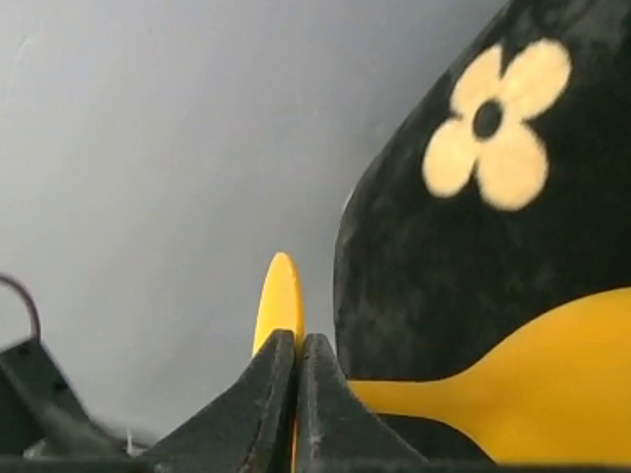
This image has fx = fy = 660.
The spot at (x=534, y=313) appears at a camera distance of 34.1 cm.
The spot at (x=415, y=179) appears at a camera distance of 41.9 cm.
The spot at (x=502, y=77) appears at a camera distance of 37.8 cm.
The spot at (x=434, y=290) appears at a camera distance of 38.8 cm.
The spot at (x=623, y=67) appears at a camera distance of 31.3 cm.
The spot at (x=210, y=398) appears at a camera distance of 83.5 cm.
